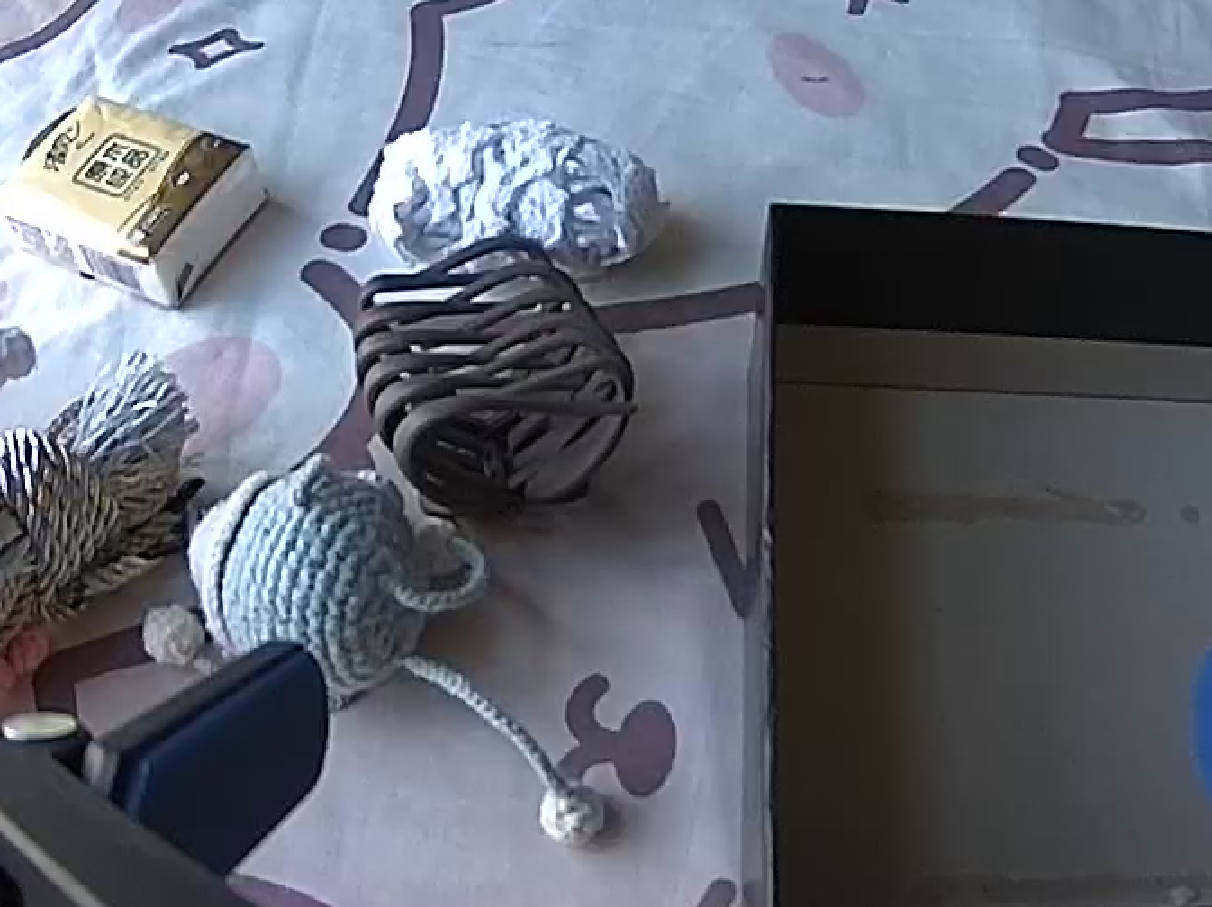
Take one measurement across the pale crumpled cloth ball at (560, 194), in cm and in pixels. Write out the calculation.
Real span ≈ 8.3 cm
Edge pixels: (374, 187), (662, 199)
Span in the image = √((662 - 374)² + (199 - 187)²) = 288 px
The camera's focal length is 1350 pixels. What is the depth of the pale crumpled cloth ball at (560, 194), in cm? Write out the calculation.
Distance = focal length · real span / span in the image = 1350 · 8.3 / 288 = 38.9 cm
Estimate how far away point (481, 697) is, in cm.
29.3
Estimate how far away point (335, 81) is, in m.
0.449
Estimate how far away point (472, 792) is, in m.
0.294
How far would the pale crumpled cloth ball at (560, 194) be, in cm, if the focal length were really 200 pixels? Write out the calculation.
Distance = focal length · real span / span in the image = 200 · 8.3 / 288 = 5.8 cm
